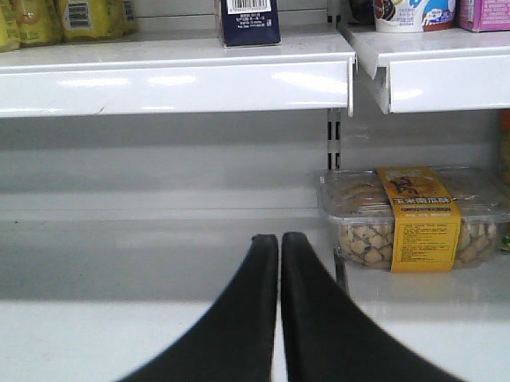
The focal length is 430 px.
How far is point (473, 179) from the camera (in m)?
0.591
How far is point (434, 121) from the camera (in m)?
0.626
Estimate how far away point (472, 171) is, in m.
0.616
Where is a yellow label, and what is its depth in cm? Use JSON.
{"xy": [418, 219], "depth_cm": 49.8}
